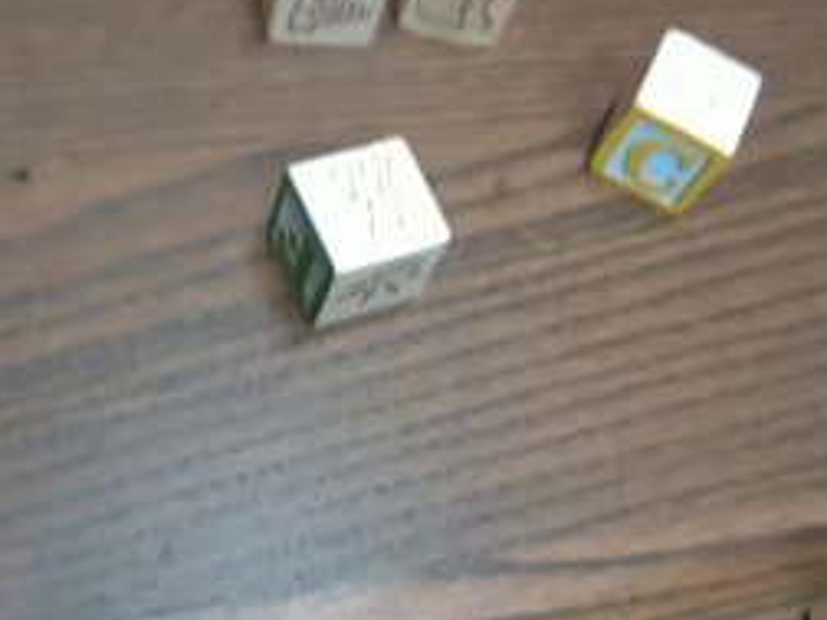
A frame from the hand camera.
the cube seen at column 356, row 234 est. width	0.04 meters
